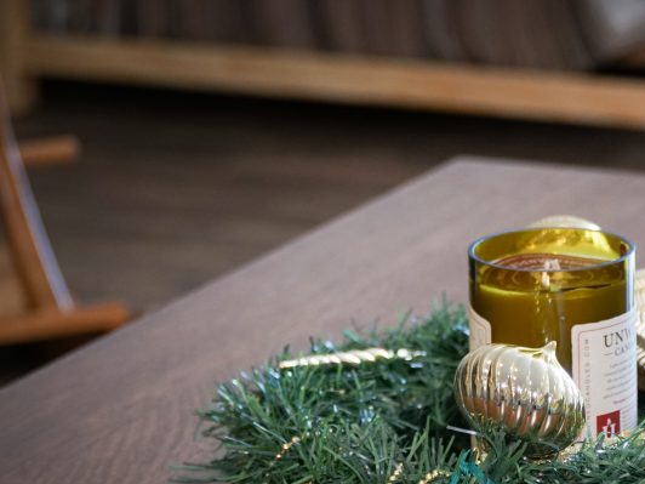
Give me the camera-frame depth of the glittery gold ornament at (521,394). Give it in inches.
44.7
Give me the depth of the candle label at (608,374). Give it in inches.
47.0
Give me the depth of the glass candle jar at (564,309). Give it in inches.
46.5
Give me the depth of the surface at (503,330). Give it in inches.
46.9
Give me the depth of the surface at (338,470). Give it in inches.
45.7
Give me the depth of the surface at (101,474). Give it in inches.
50.4
